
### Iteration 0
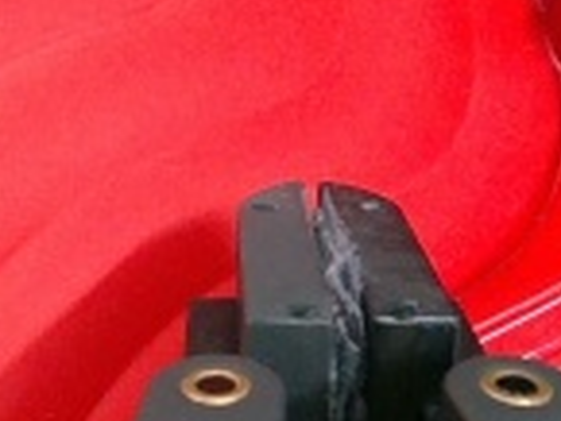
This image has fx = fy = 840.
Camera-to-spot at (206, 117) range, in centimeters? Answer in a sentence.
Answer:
Its depth is about 13cm.

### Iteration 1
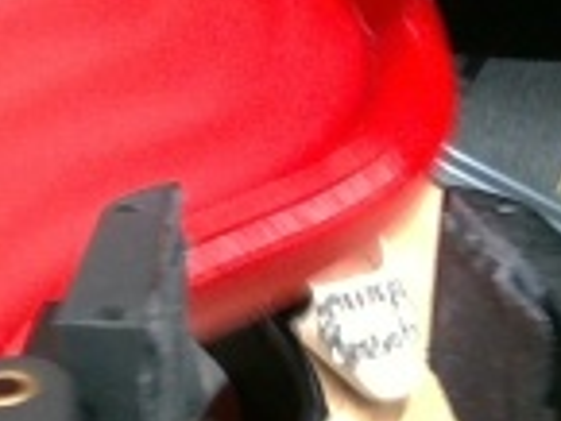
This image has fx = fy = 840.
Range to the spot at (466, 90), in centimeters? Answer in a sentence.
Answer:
It's about 165cm away.
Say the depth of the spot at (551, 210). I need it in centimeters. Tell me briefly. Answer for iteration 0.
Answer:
Roughly 15cm from the viewpoint.
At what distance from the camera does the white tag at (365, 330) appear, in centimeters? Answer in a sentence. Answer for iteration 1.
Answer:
The white tag at (365, 330) sits about 47cm away.
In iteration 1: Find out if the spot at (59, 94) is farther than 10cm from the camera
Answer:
Yep
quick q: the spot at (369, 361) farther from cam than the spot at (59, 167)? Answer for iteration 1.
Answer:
Yep
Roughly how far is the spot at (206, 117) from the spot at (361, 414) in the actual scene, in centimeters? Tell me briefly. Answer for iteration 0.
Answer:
6cm
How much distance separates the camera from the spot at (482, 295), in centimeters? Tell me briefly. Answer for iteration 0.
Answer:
Somewhere near 13cm.
